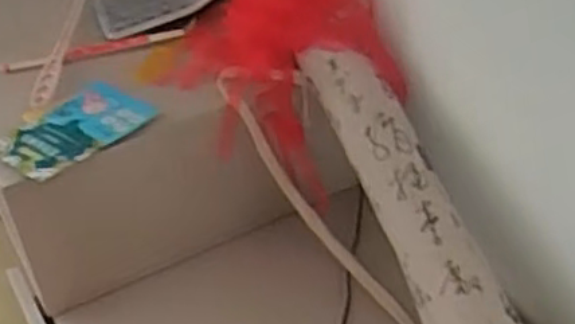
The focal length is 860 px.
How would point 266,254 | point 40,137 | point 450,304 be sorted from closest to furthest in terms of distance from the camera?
point 450,304, point 40,137, point 266,254

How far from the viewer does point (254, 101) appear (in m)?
0.91

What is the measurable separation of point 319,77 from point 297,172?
153 mm

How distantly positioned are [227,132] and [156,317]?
0.734 feet

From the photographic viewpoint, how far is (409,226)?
0.80m

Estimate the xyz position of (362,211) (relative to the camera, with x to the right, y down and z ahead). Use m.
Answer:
(0.092, 0.061, 1.059)

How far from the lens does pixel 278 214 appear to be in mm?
1021

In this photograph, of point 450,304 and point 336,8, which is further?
point 336,8

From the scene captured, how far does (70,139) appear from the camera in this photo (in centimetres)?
88.0

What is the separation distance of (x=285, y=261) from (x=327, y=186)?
116mm

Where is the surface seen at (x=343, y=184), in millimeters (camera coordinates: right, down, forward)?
(69, 28, 1058)

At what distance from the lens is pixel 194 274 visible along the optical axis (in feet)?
3.23

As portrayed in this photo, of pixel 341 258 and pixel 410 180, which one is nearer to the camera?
pixel 410 180

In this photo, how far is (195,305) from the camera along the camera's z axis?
95.9cm

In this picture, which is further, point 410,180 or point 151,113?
point 151,113

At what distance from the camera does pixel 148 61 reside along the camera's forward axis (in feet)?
3.38

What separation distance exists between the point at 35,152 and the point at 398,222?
367mm

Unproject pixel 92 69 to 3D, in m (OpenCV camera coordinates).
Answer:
(-0.242, -0.115, 1.050)

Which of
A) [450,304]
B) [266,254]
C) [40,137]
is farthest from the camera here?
[266,254]

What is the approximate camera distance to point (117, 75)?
1.03 metres

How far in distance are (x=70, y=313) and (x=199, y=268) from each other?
155 mm

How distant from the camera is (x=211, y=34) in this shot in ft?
3.28

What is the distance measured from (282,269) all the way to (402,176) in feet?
0.74
